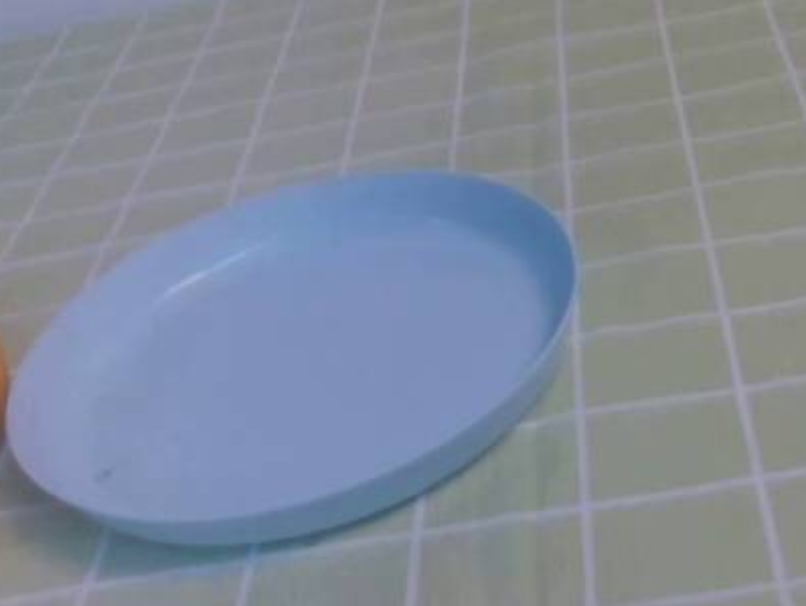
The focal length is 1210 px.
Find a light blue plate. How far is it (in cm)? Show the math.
Location: (310, 353)
Opposite edges: (20, 465), (574, 258)
Size in pixels = sqrt((574 - 20)^2 + (465 - 258)^2) = 591 px
True size: about 18.0 cm
Distance = focal length * true size / size in pixels = 1210 * 18.0 / 591 = 36.9 cm
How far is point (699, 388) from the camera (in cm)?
36.4
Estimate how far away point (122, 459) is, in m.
0.374
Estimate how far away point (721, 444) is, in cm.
34.4
